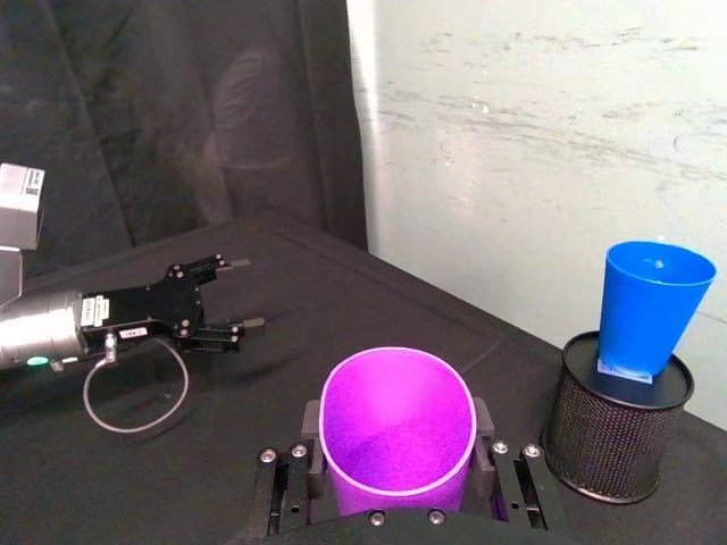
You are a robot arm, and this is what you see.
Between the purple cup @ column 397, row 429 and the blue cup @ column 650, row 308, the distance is 0.205 m.
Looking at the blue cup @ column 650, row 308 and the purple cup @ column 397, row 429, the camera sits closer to the purple cup.
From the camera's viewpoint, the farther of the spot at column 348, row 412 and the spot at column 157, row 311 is the spot at column 157, row 311.
